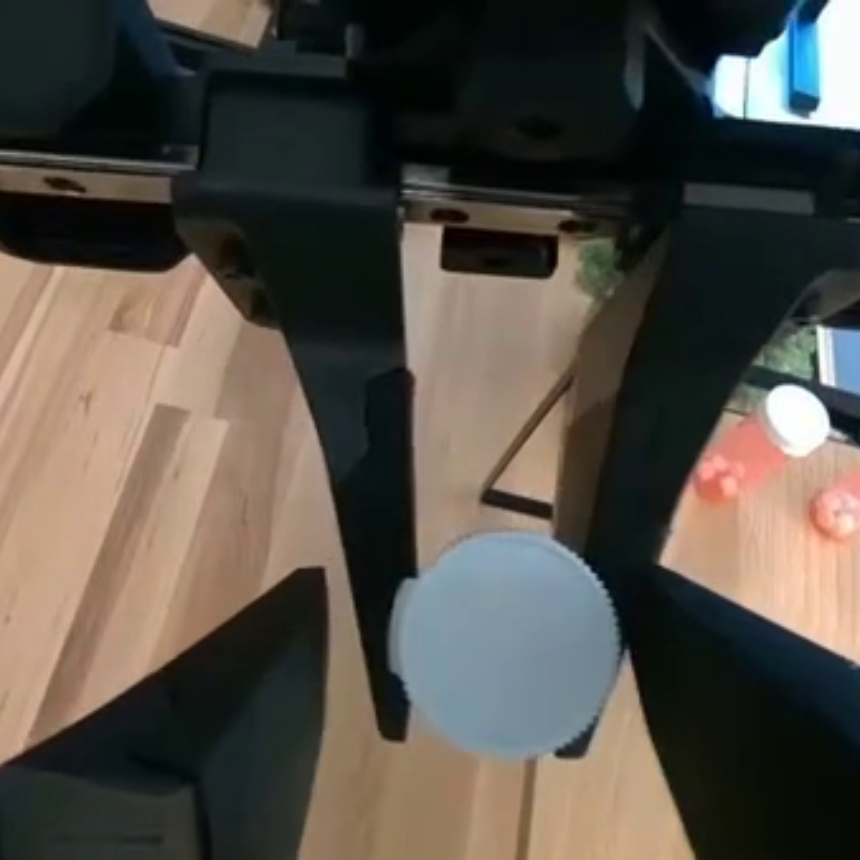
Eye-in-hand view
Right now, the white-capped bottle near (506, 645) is 0.7 cm from the gripper tips.
